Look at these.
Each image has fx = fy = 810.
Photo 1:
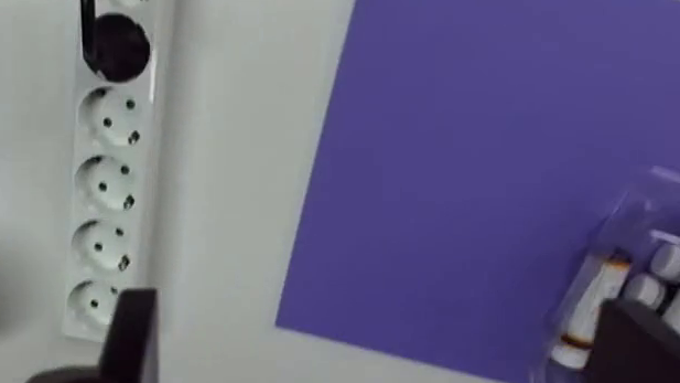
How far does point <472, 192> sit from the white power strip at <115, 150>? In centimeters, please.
22.2
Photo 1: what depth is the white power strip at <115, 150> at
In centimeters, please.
47.6
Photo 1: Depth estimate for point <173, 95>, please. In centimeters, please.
50.3
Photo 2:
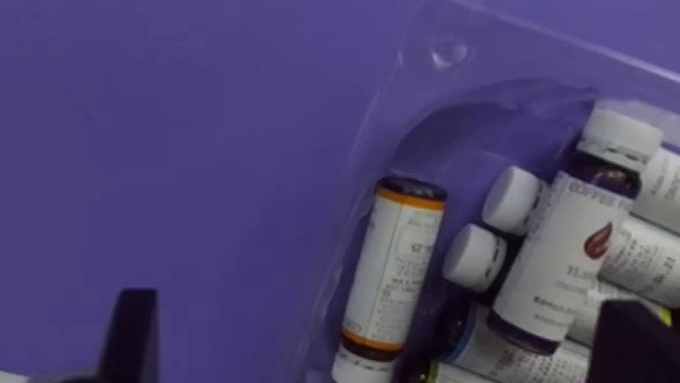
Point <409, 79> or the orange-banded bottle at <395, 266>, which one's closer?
point <409, 79>
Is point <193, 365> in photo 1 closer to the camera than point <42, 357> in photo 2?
no
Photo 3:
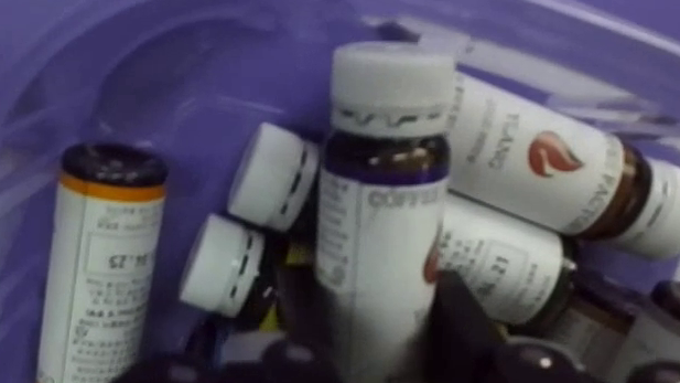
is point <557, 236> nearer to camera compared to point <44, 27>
no
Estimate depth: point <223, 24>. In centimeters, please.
18.3
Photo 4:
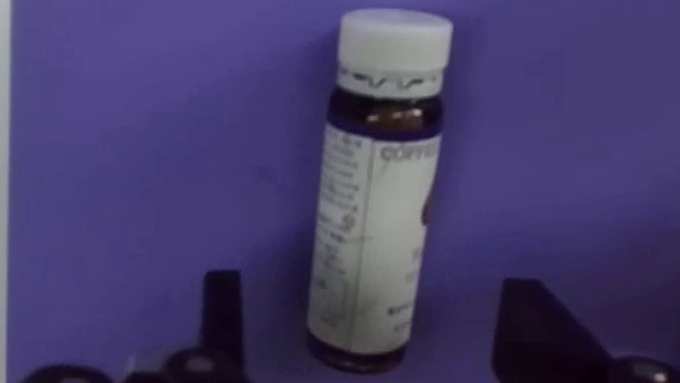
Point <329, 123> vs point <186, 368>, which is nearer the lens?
point <186, 368>
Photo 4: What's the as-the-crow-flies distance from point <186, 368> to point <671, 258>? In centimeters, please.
13.2
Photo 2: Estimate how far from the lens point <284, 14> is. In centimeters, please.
29.1
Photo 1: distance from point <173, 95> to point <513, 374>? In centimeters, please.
29.1
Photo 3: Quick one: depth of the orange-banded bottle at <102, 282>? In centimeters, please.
17.1
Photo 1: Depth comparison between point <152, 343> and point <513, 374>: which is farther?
point <513, 374>
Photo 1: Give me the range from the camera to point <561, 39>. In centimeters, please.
49.3
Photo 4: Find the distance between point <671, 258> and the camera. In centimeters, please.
20.4
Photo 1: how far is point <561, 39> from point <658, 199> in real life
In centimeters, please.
11.6
